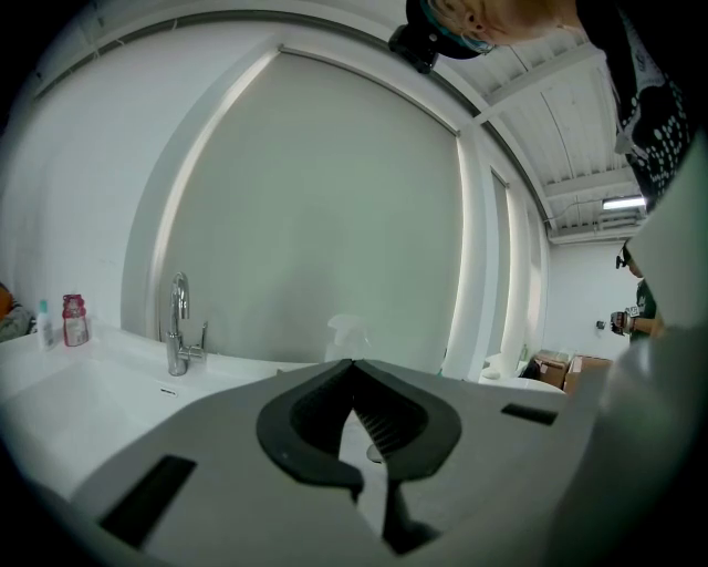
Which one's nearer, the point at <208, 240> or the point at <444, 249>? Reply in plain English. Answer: For the point at <208, 240> versus the point at <444, 249>, closer to the camera is the point at <208, 240>.
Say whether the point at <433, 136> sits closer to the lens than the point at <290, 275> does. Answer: no
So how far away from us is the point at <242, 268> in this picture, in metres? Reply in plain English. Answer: The scene depth at the point at <242, 268> is 0.550 metres.
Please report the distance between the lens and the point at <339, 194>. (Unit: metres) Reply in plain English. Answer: The image puts the point at <339, 194> at a depth of 0.689 metres.
